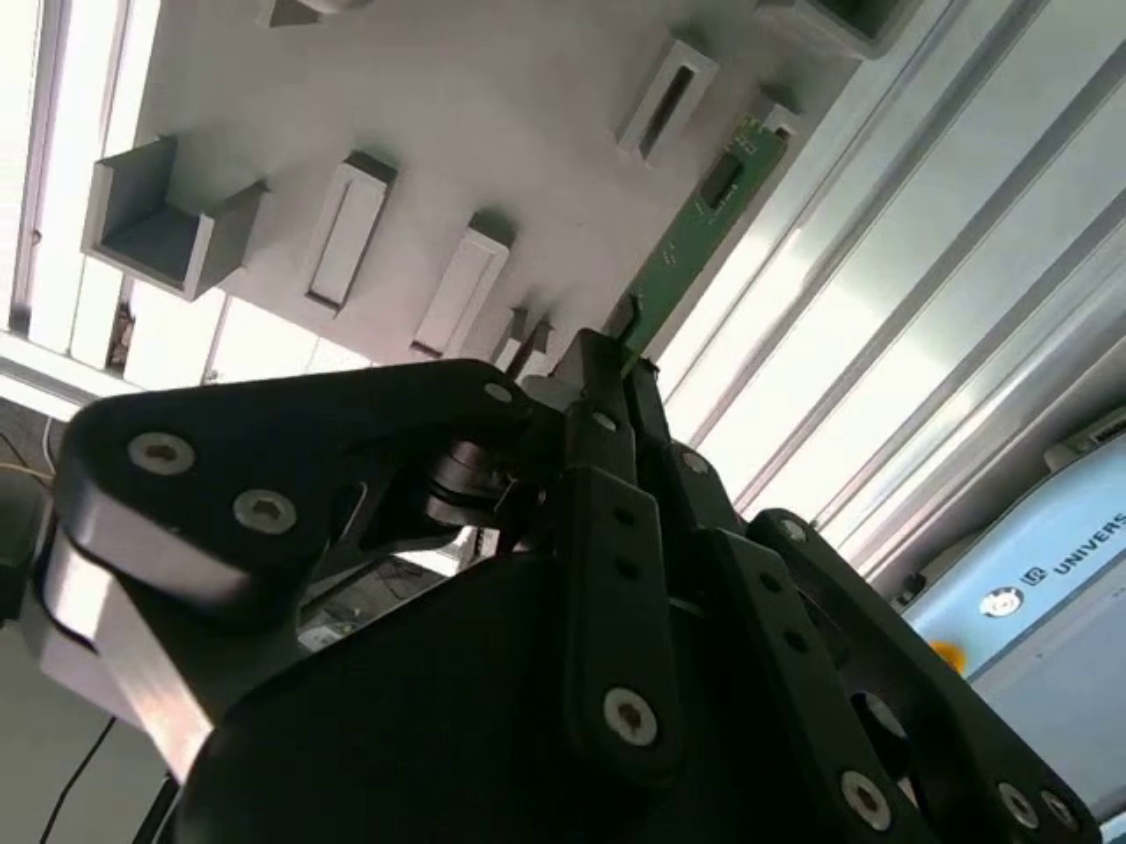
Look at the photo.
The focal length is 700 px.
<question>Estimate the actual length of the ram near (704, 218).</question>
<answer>4.6 centimeters</answer>
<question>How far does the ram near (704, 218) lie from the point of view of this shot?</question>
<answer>15.6 centimeters</answer>
